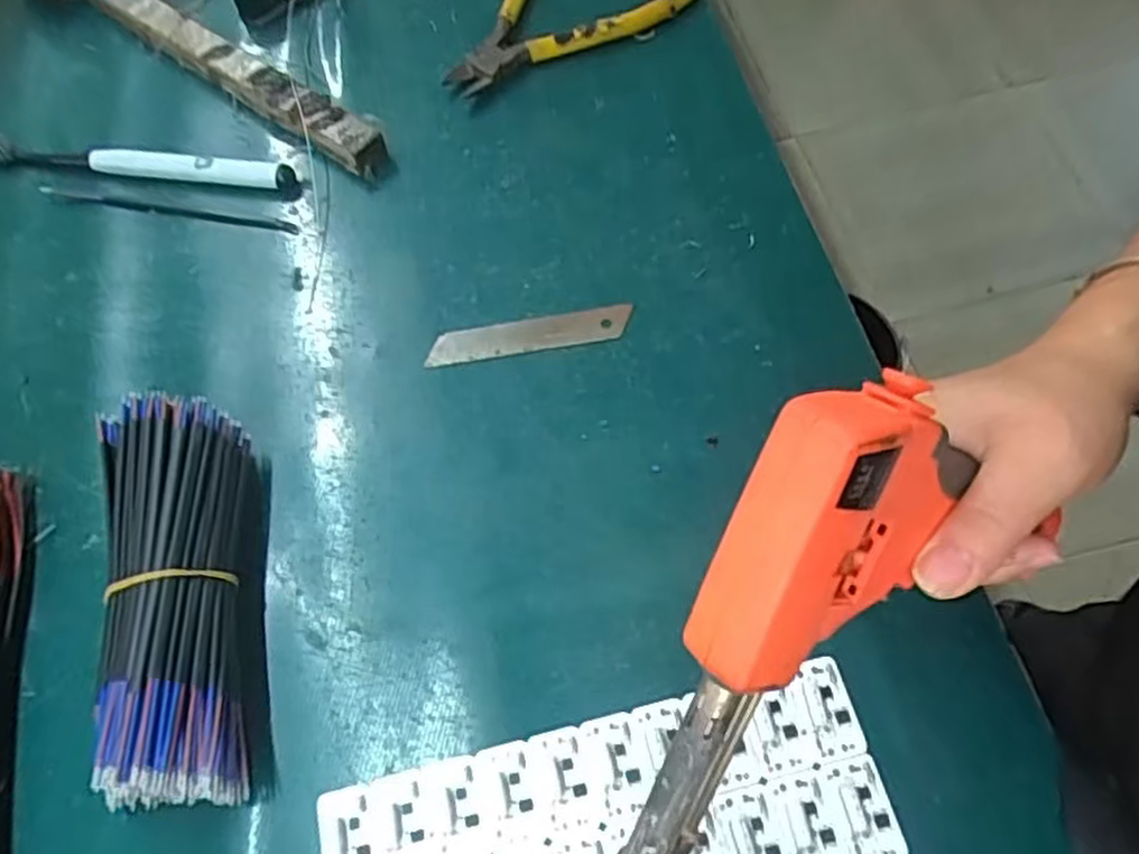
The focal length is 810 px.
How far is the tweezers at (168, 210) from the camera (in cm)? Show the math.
Edge pixels: (39, 190), (299, 227)
Physical size parallel to the image plane ~ 13.6 cm
Size in the image = sqrt((299 - 39)**2 + (227 - 190)**2) = 263 px
Distance from the camera = focal length * physical size / size in the image = 810 * 13.6 / 263 = 41.9 cm
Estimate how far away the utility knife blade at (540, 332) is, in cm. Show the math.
Edge pixels: (428, 352), (628, 320)
Physical size parallel to the image plane ~ 9.4 cm
Size in the image = sqrt((628 - 428)**2 + (352 - 320)**2) = 203 px
Distance from the camera = focal length * physical size / size in the image = 810 * 9.4 / 203 = 37.5 cm
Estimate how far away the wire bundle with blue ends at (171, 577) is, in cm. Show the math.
Edge pixels: (174, 396), (171, 805)
Physical size parallel to the image plane ~ 15.6 cm
Size in the image = sqrt((174 - 171)**2 + (805 - 396)**2) = 409 px
Distance from the camera = focal length * physical size / size in the image = 810 * 15.6 / 409 = 30.9 cm
